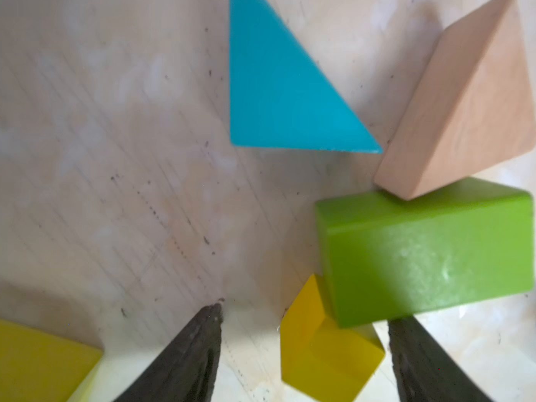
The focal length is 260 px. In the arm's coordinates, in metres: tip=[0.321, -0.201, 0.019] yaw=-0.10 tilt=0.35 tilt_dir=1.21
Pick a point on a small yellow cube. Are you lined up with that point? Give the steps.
Small yellow cube: at (326, 353)
Going straight down, the gripper lands at: (299, 321)
Error right in the picture ≈ 0.007 m
Error up in the picture ≈ 0.003 m
Picture right, in the arm's axes = (cos(yaw), sin(yaw)) = (cos(-0.10), sin(-0.10)) = (0.995, -0.100)
Picture up, in the arm's axes = (-sin(yaw), cos(yaw)) = (0.100, 0.995)
Move = error right · picture right + error up · picture up = 0.007 · (0.995, -0.100) + 0.003 · (0.100, 0.995) = (0.007, 0.002) m
Goal = tip + move = (0.321, -0.201) + (0.007, 0.002) = (0.328, -0.199) m
Distance to move = √(0.007² + 0.002²) = 0.007 m
Lined up (within 0.02 m)? 0.007 < 0.02, so yes
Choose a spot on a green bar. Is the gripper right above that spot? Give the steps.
Green bar: at (427, 249)
Going straight down, the gripper lands at: (299, 321)
Error right in the picture ≈ 0.034 m
Error up in the picture ≈ 0.035 m
Picture right, in the arm's axes = (cos(yaw), sin(yaw)) = (cos(-0.10), sin(-0.10)) = (0.995, -0.100)
Picture up, in the arm's axes = (-sin(yaw), cos(yaw)) = (0.100, 0.995)
Move = error right · picture right + error up · picture up = 0.034 · (0.995, -0.100) + 0.035 · (0.100, 0.995) = (0.037, 0.031) m
Goal = tip + move = (0.321, -0.201) + (0.037, 0.031) = (0.358, -0.170) m
Distance to move = √(0.037² + 0.031²) = 0.048 m
Lined up (within 0.02 m)? 0.048 ≥ 0.02, so no
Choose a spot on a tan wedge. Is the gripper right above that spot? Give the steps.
Tan wedge: at (462, 106)
Going straight down, the gripper lands at: (299, 321)
Error right in the picture ≈ 0.041 m
Error up in the picture ≈ 0.070 m
Picture right, in the arm's axes = (cos(yaw), sin(yaw)) = (cos(-0.10), sin(-0.10)) = (0.995, -0.100)
Picture up, in the arm's axes = (-sin(yaw), cos(yaw)) = (0.100, 0.995)
Move = error right · picture right + error up · picture up = 0.041 · (0.995, -0.100) + 0.070 · (0.100, 0.995) = (0.048, 0.066) m
Goal = tip + move = (0.321, -0.201) + (0.048, 0.066) = (0.369, -0.135) m
Distance to move = √(0.048² + 0.066²) = 0.082 m
Lined up (within 0.02 m)? 0.082 ≥ 0.02, so no
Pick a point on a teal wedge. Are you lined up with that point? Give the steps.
Teal wedge: at (279, 87)
Going straight down, the gripper lands at: (299, 321)
Error right in the picture ≈ -0.006 m
Error up in the picture ≈ 0.074 m
Picture right, in the arm's axes = (cos(yaw), sin(yaw)) = (cos(-0.10), sin(-0.10)) = (0.995, -0.100)
Picture up, in the arm's axes = (-sin(yaw), cos(yaw)) = (0.100, 0.995)
Move = error right · picture right + error up · picture up = -0.006 · (0.995, -0.100) + 0.074 · (0.100, 0.995) = (0.001, 0.074) m
Goal = tip + move = (0.321, -0.201) + (0.001, 0.074) = (0.322, -0.127) m
Distance to move = √(0.001² + 0.074²) = 0.074 m
Lined up (within 0.02 m)? 0.074 ≥ 0.02, so no
